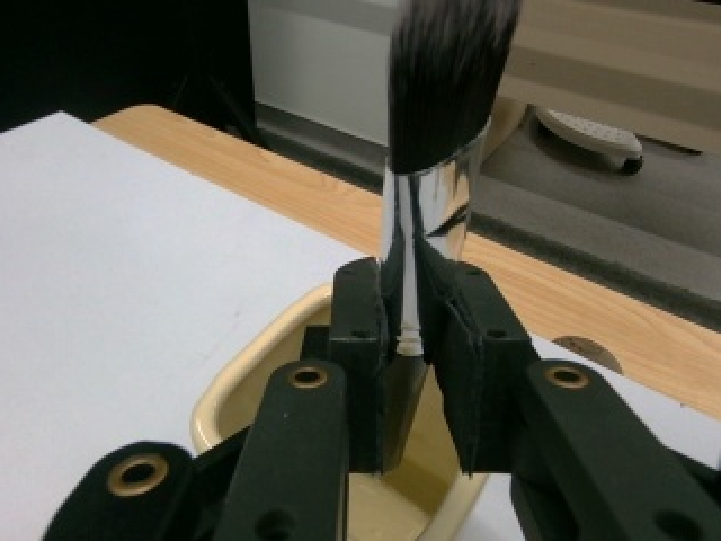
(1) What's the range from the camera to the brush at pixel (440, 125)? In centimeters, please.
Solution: 7.5
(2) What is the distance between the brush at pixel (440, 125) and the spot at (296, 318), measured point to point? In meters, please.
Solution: 0.106
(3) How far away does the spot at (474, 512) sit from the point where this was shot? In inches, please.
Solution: 8.8
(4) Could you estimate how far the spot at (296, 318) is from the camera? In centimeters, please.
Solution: 16.7
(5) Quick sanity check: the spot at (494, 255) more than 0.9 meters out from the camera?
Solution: no
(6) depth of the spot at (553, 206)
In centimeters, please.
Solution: 153.2
